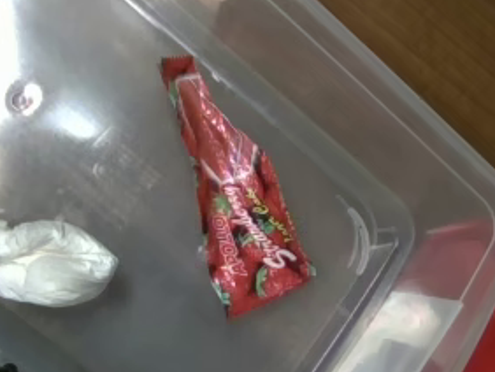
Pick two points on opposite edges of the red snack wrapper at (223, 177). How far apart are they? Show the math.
Real span ≈ 13.5 cm
Edge pixels: (175, 58), (272, 299)
Span in pixels = sqrt((272 - 175)^2 + (299 - 58)^2) = 260 px
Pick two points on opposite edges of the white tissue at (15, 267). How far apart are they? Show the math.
Real span ≈ 3.2 cm
Edge pixels: (13, 298), (18, 224)
Span in pixels = sqrt((18 - 13)^2 + (298 - 224)^2) = 74 px
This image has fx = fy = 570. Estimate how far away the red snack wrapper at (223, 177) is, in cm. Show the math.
Depth = focal length * real span / span in pixels = 570 * 13.5 / 260 = 29.6 cm
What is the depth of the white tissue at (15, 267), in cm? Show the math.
Depth = focal length * real span / span in pixels = 570 * 3.2 / 74 = 24.6 cm
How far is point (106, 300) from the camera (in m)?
0.28
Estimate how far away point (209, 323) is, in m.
0.29
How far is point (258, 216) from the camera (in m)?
0.30
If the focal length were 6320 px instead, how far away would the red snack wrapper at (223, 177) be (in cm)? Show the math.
Depth = focal length * real span / span in pixels = 6320 * 13.5 / 260 = 328.2 cm
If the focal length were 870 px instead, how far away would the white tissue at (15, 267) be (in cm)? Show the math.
Depth = focal length * real span / span in pixels = 870 * 3.2 / 74 = 37.6 cm
